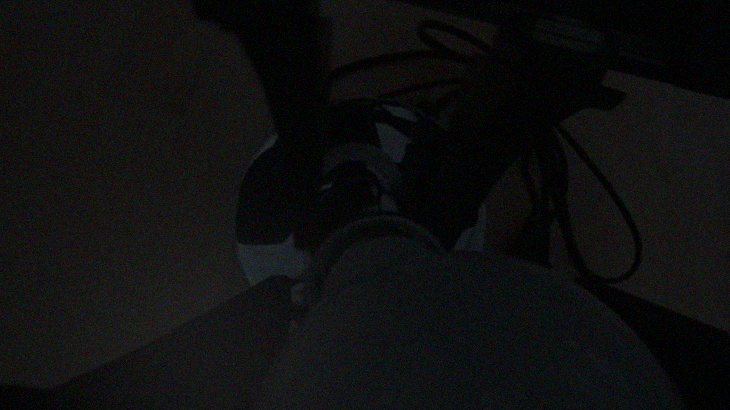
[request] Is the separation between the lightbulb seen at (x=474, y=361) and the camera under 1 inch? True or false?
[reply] false
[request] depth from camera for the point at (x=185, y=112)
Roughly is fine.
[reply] Close to 10 inches.
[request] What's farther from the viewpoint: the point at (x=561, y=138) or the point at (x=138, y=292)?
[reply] The point at (x=561, y=138) is deeper.
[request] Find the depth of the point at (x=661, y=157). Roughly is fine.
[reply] Roughly 12 inches.
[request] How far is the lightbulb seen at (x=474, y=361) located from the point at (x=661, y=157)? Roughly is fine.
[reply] Just about 12 inches.
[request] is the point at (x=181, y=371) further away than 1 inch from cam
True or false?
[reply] true
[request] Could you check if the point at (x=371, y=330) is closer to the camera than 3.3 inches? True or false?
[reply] true
